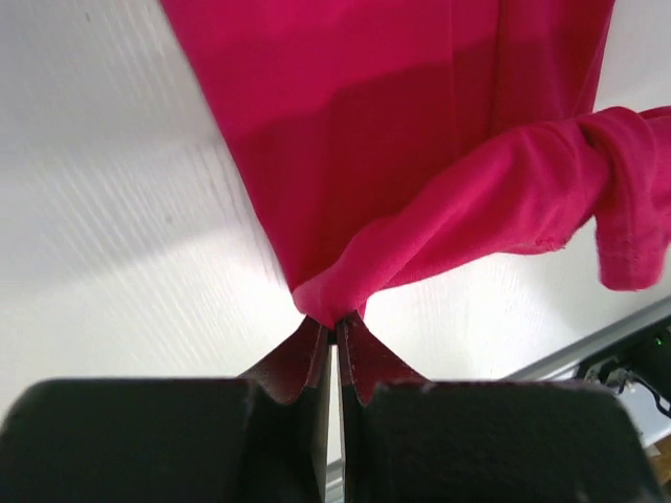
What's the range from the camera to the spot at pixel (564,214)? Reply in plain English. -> The distance between the lens and the spot at pixel (564,214) is 181 mm.
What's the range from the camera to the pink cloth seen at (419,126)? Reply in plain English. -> The distance between the lens and the pink cloth seen at (419,126) is 202 mm.
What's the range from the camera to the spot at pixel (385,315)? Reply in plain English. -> The distance between the lens and the spot at pixel (385,315) is 292 mm.
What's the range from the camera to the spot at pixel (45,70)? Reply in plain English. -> The distance between the lens and the spot at pixel (45,70) is 142 mm.
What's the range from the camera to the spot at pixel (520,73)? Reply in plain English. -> The distance between the lens and the spot at pixel (520,73) is 202 mm.
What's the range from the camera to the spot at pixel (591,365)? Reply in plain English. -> The distance between the lens and the spot at pixel (591,365) is 482 mm.
